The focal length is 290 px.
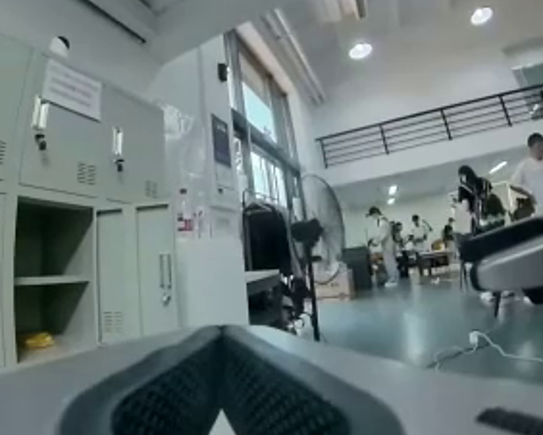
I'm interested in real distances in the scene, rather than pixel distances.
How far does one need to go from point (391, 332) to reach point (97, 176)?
2.95m

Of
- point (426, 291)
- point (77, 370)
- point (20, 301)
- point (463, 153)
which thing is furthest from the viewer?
point (463, 153)

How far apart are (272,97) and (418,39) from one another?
12.946ft

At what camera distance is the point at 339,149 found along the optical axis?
666.0cm

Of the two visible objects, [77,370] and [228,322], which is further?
[228,322]

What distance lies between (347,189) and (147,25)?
565.7 centimetres

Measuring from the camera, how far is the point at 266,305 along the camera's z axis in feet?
7.74

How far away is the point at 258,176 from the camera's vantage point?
4.08m

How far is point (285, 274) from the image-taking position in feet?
9.09

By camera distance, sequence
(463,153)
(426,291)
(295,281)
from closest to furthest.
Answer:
1. (295,281)
2. (426,291)
3. (463,153)

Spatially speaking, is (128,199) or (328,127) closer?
(128,199)

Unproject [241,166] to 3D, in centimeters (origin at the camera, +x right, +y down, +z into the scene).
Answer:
(-36.7, -64.1, 359.3)

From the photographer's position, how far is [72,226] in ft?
2.79

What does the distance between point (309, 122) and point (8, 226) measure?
648.9cm

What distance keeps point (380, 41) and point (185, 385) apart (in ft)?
25.14

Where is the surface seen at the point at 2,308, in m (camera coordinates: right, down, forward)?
(-0.603, 0.233, 0.489)

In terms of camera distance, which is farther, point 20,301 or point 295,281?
point 295,281

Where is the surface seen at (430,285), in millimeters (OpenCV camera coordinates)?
(2792, 1218, 4936)

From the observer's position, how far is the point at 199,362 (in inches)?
3.70

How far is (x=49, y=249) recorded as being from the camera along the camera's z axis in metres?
0.90

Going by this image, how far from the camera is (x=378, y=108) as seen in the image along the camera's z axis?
635.3 cm

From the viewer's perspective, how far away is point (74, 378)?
6.5cm

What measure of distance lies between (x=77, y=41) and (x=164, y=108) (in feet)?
2.21
